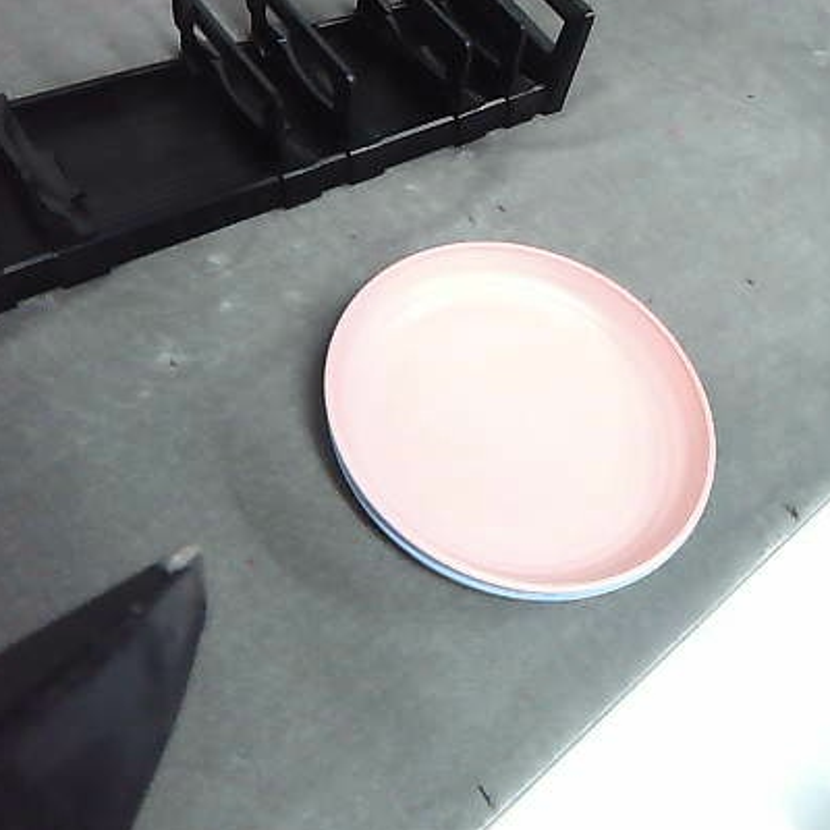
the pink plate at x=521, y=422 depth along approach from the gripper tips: 34 centimetres
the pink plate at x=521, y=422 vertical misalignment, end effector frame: down by 14 centimetres
